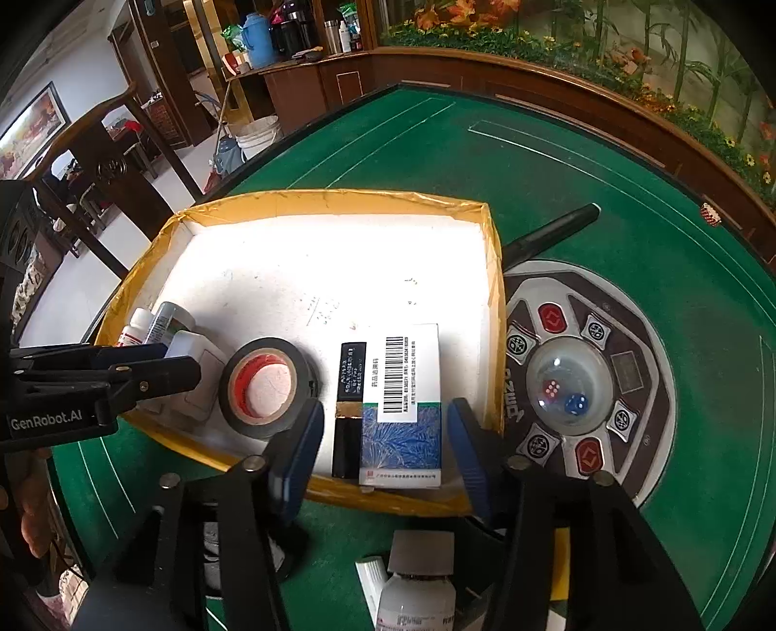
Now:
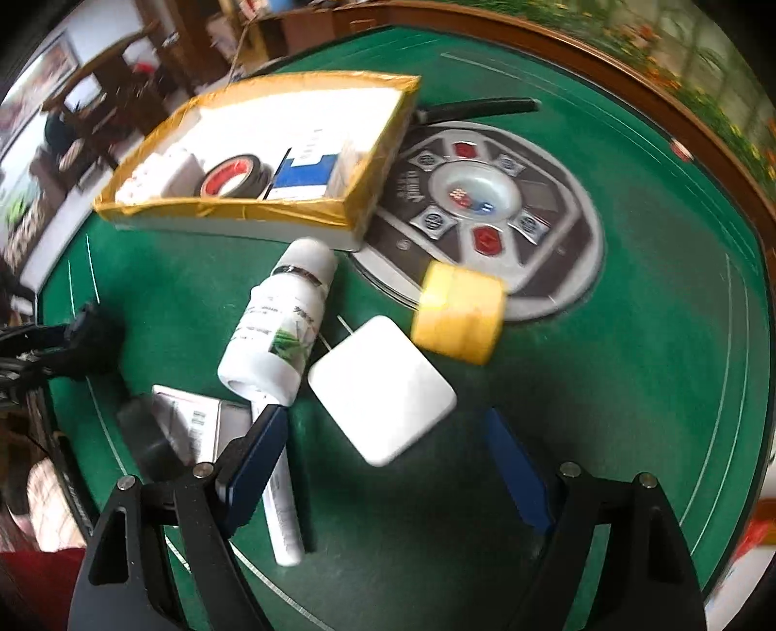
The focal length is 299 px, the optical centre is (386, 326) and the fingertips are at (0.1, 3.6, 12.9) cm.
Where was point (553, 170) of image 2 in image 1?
[633, 322]
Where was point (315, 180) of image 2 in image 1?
[422, 460]
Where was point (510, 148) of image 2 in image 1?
[592, 299]
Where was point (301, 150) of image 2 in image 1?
[380, 385]
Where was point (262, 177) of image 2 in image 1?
[313, 386]
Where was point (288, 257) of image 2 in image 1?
[408, 558]
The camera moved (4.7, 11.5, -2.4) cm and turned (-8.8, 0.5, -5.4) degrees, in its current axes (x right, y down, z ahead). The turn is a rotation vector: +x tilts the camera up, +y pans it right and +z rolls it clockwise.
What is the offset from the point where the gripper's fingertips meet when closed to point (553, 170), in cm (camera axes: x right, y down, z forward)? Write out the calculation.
Same point in image 1: (633, 322)
Lens distortion: too large to triangulate
Depth: about 18.8 cm
Right of the camera: about 13.4 cm
Down from the camera: about -12.5 cm
From the fingertips = (right, down, depth) - fingertips = (13.4, -12.5, 18.8) - (0.1, 3.6, 12.9) = (13.3, -16.1, 5.9) cm
Would the fingertips close on that exact spot? no
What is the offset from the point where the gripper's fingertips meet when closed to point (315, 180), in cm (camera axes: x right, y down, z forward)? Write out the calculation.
Same point in image 1: (422, 460)
Lens distortion: too large to triangulate
Depth: about 14.3 cm
Right of the camera: about -3.8 cm
Down from the camera: about -7.8 cm
From the fingertips = (right, down, depth) - fingertips = (-3.8, -7.8, 14.3) - (0.1, 3.6, 12.9) = (-3.9, -11.4, 1.4) cm
Would the fingertips close on that exact spot? no
